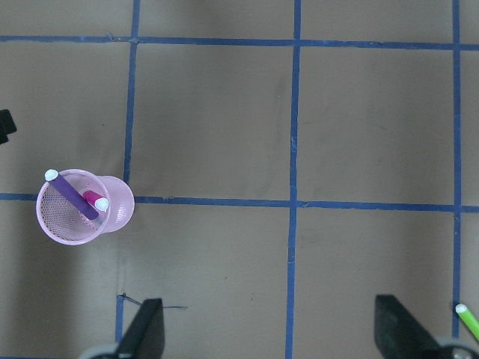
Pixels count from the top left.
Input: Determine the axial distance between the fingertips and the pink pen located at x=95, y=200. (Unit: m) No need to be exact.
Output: 0.27
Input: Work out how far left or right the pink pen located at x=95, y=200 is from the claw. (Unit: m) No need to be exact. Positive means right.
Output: -0.19
